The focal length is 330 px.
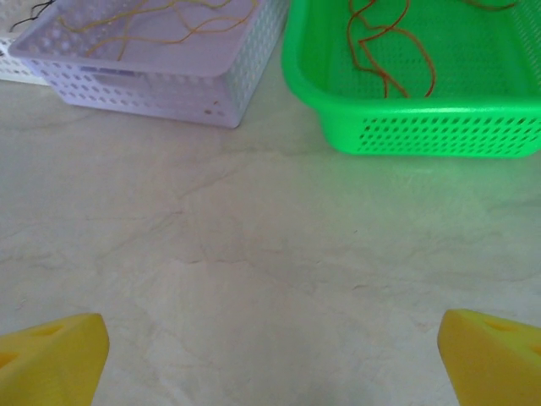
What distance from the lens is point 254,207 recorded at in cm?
30.9

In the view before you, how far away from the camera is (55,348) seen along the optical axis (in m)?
0.074

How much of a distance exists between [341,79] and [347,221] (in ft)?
0.577

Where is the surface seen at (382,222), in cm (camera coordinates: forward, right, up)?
(28.5, 10.0, -1.6)

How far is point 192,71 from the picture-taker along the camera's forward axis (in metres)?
0.291

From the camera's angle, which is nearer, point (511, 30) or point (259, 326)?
point (259, 326)

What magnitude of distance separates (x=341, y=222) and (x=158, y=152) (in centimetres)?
20.8

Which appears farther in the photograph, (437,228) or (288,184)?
(288,184)

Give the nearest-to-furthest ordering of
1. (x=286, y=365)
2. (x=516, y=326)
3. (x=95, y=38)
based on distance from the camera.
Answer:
(x=516, y=326), (x=286, y=365), (x=95, y=38)

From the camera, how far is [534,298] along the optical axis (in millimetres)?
240

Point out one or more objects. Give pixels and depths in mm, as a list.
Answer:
- green basket (423, 127): 254 mm

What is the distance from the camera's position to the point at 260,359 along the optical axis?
0.797 ft

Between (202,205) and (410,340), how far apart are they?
0.207 m

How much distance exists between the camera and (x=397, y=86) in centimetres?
35.2

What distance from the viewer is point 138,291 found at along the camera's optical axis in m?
0.282

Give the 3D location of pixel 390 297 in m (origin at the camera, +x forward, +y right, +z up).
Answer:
(0.253, 0.095, -0.071)

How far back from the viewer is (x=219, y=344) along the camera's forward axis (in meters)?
0.252

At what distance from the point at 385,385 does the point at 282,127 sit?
251 millimetres
